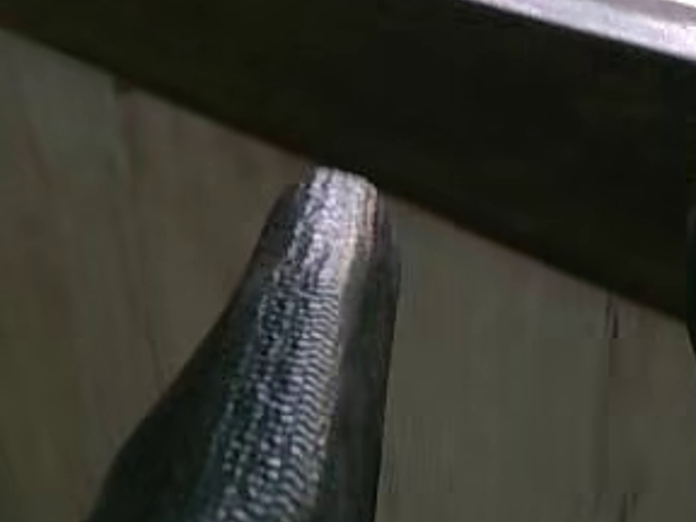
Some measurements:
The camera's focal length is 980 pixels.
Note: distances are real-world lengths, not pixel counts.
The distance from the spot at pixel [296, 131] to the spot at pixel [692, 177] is 157 mm.
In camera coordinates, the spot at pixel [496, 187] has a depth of 289 mm.
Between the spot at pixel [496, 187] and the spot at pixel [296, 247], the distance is 213 mm.
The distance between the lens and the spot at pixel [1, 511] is 969 mm.
